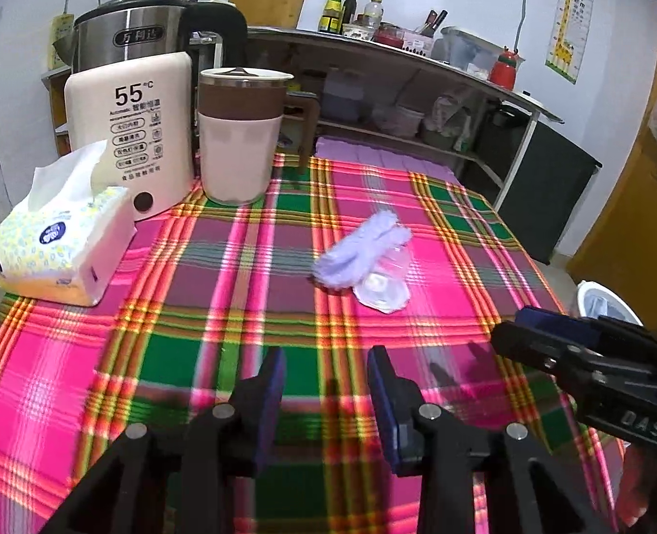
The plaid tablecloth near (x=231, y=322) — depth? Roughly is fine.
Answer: It's roughly 19cm from the lens.
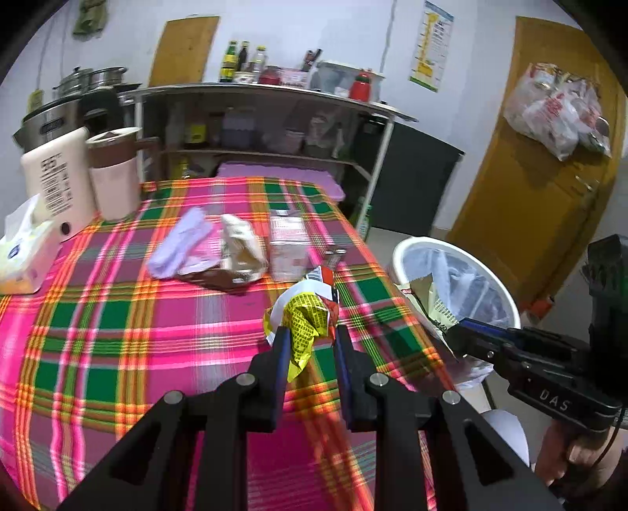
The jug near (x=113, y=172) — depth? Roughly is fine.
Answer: It's roughly 23cm from the lens.
